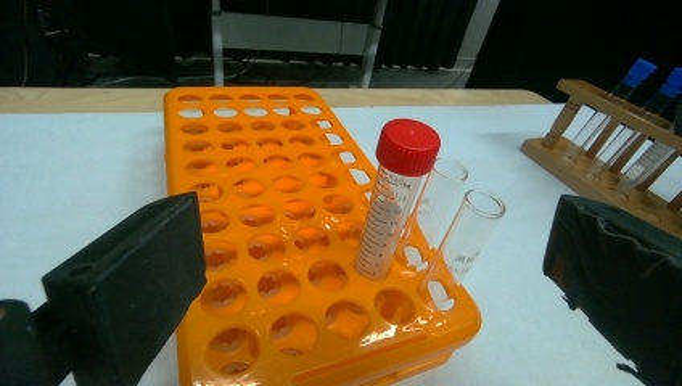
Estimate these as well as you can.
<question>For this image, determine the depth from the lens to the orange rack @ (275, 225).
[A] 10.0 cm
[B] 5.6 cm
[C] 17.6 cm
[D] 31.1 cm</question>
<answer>C</answer>
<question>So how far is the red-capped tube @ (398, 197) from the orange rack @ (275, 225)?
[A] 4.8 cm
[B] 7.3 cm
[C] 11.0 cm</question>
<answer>B</answer>
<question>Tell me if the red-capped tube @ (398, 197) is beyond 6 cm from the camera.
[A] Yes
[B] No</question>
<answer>A</answer>
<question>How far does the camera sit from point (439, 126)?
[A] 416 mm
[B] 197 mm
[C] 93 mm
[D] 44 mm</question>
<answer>A</answer>
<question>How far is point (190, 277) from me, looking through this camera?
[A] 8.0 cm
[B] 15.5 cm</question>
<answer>A</answer>
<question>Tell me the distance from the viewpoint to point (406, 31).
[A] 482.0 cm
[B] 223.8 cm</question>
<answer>B</answer>
